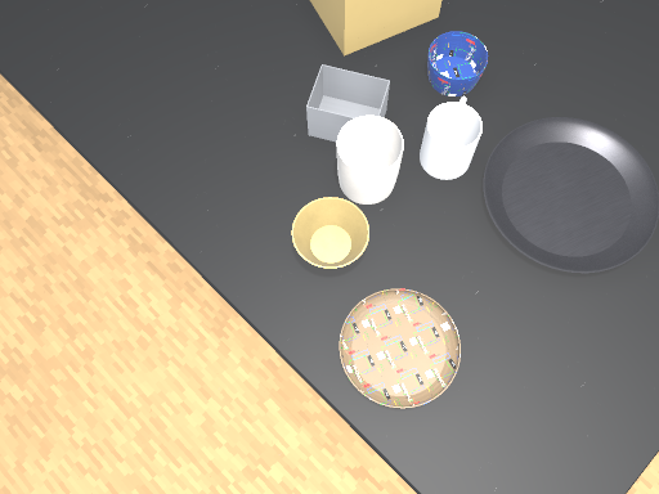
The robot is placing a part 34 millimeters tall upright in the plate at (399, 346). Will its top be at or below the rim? No.
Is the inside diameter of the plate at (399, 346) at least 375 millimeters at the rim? No.
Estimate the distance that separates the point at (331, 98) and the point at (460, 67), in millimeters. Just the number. 237
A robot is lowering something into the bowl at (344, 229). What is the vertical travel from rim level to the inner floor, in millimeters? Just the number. 47
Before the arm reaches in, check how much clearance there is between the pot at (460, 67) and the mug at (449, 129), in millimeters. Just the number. 39
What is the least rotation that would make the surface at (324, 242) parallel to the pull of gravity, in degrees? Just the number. 90
